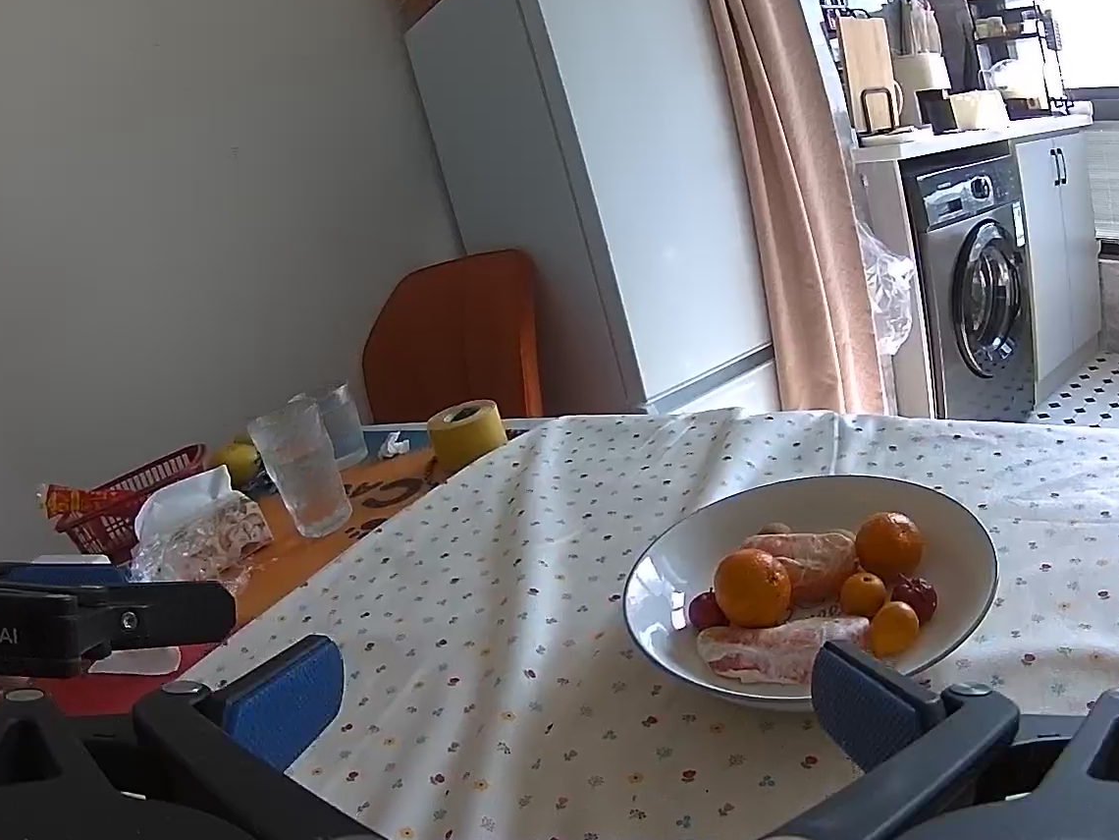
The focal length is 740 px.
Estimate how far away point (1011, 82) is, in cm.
206.9
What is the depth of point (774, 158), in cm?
125.3
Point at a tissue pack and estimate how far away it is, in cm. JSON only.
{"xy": [198, 527], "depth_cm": 66.3}
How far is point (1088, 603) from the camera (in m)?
0.32
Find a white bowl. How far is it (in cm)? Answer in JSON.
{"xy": [959, 534], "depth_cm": 36.9}
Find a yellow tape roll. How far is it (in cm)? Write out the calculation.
Location: (467, 428)
Opposite edges: (431, 450), (500, 416)
Apparent span = sqrt((500 - 431)**2 + (450 - 416)**2) = 77 px
Physical span ~ 8.1 cm
Distance from the camera = focal length * physical span / apparent span = 740 * 8.1 / 77 = 77.8 cm
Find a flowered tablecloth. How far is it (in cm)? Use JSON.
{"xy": [512, 564], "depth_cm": 52.9}
